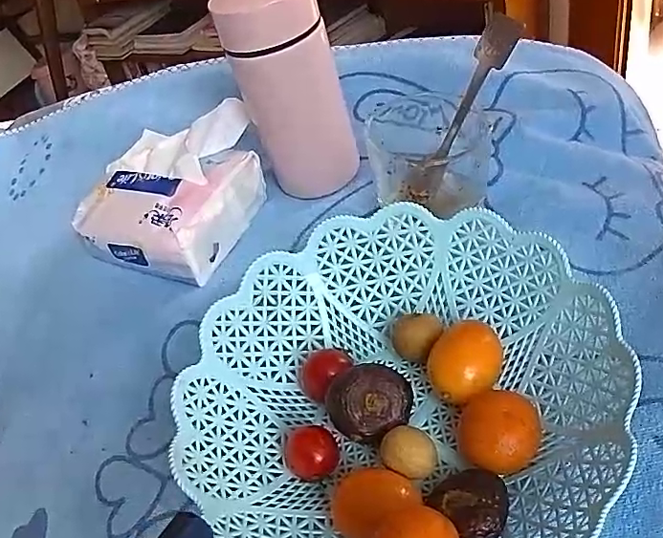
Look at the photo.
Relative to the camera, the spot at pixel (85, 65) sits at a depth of 2.073 metres.
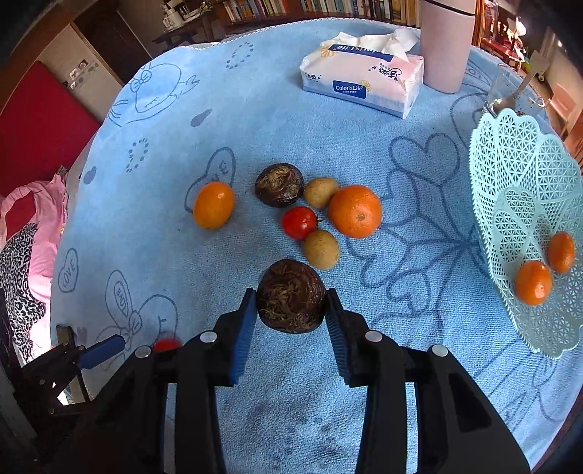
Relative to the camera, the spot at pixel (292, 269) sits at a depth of 0.118 metres.
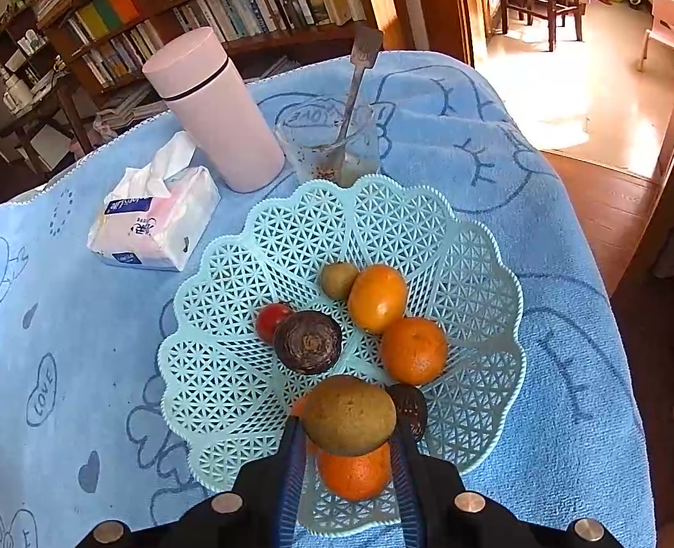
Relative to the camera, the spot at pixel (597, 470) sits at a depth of 0.150 metres.
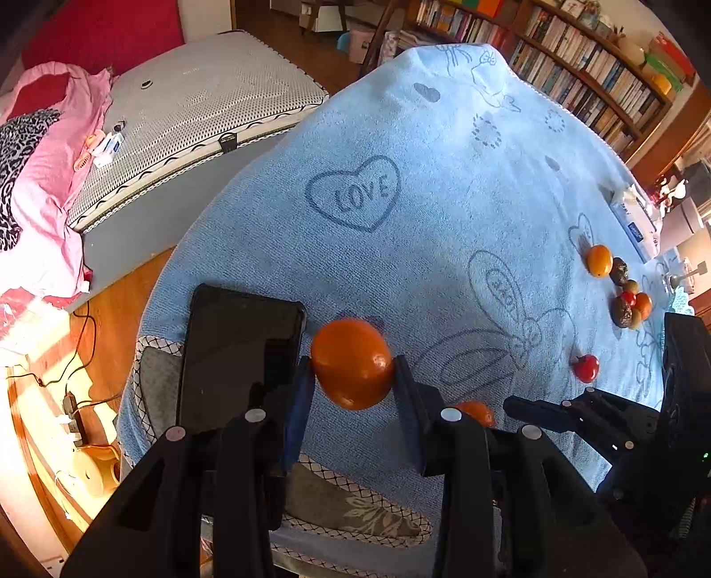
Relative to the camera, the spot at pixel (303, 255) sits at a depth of 0.176 metres.
